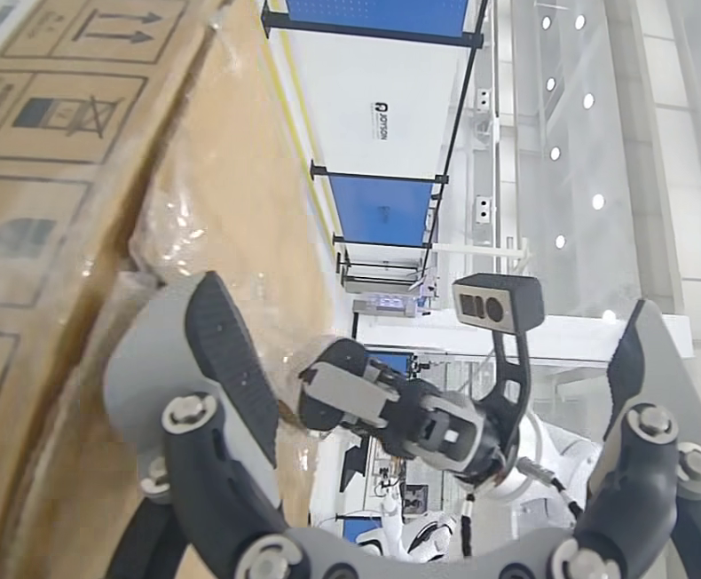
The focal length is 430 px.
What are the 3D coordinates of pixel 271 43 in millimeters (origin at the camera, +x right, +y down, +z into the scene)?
(-446, -1385, 2456)

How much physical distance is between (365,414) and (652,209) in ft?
26.753

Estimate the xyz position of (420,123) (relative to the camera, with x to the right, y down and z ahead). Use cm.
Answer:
(47.5, -115.0, 288.7)

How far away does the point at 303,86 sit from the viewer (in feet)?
9.015

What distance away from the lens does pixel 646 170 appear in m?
6.491

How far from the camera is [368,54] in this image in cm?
241.0

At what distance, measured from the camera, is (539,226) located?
25.634 ft

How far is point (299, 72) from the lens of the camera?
264.1 centimetres

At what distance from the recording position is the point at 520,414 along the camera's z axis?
307 millimetres

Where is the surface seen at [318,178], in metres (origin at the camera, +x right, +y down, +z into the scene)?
(-0.271, -0.954, 3.716)

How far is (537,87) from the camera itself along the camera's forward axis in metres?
7.946

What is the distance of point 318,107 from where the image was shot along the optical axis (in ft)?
9.543

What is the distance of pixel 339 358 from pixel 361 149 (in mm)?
3195

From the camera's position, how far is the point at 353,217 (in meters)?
4.365

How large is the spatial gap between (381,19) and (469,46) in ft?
1.641
